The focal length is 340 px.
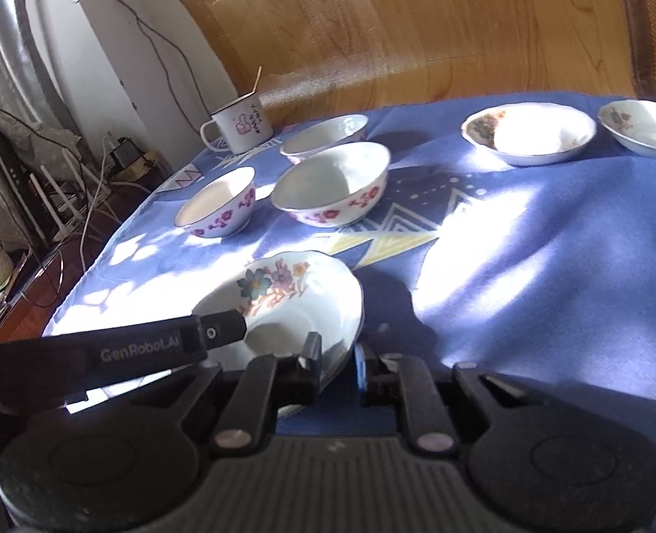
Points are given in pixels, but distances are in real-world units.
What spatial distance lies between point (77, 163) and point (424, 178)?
0.748 metres

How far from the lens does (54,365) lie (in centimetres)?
7.8

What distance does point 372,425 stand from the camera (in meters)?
0.132

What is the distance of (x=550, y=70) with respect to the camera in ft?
1.088

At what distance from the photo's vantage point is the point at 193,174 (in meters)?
0.541

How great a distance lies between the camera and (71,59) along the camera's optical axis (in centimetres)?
57.9

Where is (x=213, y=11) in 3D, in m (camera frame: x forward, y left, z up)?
(0.501, 0.224, 0.490)

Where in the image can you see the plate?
(297, 305)

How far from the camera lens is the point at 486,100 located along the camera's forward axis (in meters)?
0.355

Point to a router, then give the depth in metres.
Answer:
[61,230], 0.583 metres

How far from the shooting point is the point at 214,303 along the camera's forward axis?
7.46 inches

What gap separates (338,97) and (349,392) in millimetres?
516

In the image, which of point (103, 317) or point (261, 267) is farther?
point (103, 317)

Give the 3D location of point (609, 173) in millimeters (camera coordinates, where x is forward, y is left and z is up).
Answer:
(170, -192, 62)

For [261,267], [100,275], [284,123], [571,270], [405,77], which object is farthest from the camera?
[284,123]

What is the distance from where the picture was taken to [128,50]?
55.2cm

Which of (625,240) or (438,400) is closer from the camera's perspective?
(438,400)

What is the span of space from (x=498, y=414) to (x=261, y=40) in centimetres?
66.9

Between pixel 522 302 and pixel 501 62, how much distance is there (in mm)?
404
